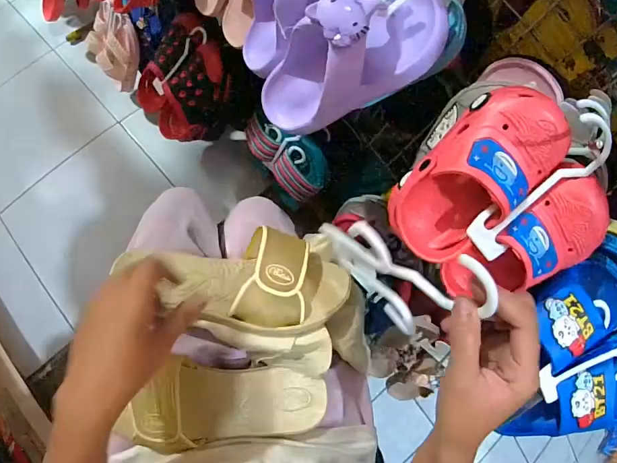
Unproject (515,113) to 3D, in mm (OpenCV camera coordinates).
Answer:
(165, -97, 288)

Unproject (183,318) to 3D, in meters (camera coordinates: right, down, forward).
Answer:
(-0.095, 0.066, 0.299)

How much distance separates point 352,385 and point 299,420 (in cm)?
8.9

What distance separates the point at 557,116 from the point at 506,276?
147mm

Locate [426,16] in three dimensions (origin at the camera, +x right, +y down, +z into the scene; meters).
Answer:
(0.119, -0.203, 0.342)

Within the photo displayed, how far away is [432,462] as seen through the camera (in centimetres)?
26.1

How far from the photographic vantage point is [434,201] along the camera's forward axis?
36.4cm

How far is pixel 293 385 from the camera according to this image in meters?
0.397

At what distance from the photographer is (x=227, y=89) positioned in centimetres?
72.7

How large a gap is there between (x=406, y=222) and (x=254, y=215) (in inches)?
8.36

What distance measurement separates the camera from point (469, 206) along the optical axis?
362mm

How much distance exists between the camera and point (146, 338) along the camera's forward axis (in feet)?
0.856

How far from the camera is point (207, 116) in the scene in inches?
31.05

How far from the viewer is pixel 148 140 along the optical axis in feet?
3.397

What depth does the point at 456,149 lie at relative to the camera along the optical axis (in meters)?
0.317
